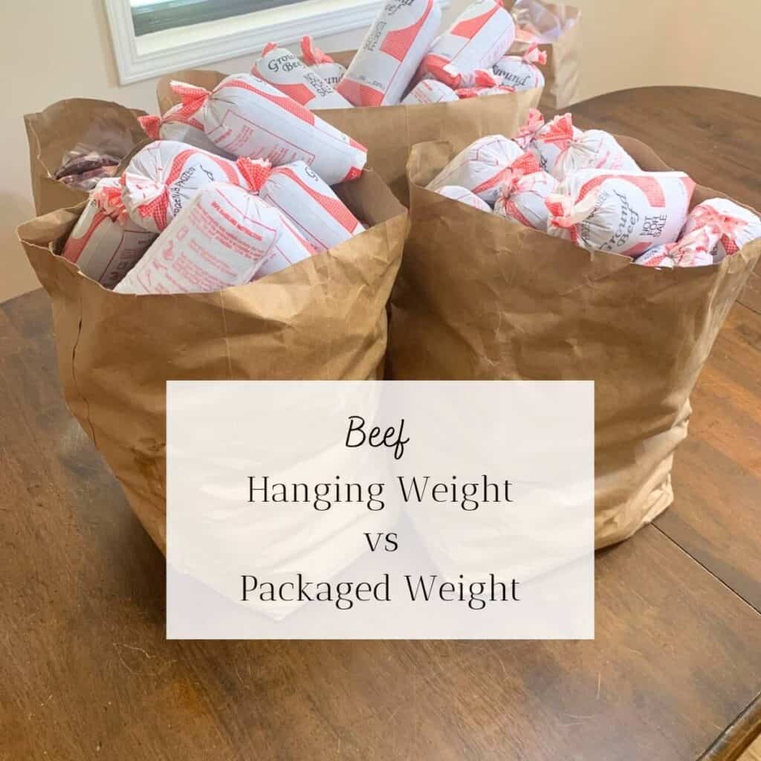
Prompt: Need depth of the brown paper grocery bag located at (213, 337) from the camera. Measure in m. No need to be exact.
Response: 1.01 m

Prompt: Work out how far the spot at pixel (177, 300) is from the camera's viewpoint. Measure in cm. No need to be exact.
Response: 99 cm

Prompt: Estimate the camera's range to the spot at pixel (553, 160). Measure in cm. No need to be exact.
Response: 128 cm

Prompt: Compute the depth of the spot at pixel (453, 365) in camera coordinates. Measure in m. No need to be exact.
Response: 1.18 m

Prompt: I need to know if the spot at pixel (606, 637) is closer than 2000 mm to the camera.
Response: yep

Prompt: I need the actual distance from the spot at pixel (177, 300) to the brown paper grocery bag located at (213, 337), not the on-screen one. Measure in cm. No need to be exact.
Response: 5 cm

